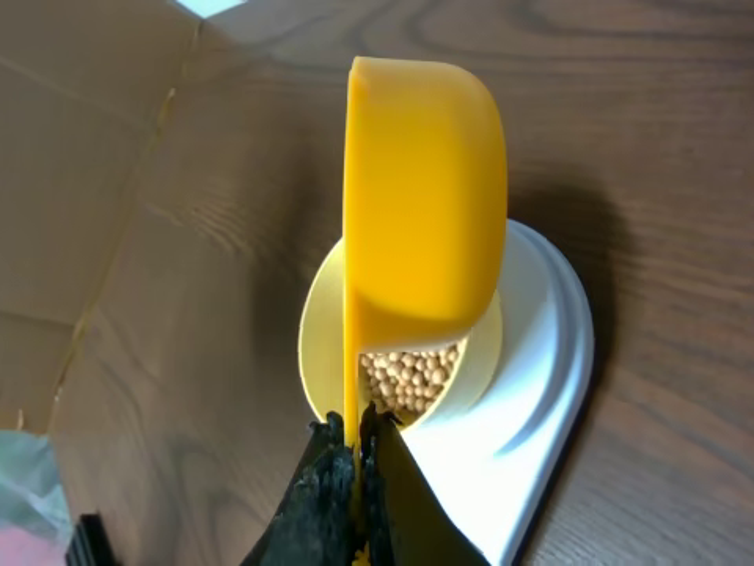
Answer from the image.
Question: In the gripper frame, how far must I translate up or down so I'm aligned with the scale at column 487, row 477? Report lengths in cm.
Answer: 12.3 centimeters down

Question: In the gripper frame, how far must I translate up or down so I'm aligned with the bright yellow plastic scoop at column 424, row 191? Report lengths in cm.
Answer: 4.7 centimeters up

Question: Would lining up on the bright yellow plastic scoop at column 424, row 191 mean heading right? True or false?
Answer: True

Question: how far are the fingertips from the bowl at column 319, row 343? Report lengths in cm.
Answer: 20.5 centimeters

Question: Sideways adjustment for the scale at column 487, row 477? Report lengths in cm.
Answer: 7.3 centimeters to the right

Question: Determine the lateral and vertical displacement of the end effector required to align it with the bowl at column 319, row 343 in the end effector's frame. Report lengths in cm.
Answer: 1.4 centimeters to the left and 8.7 centimeters down

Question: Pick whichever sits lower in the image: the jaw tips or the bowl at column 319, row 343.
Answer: The jaw tips

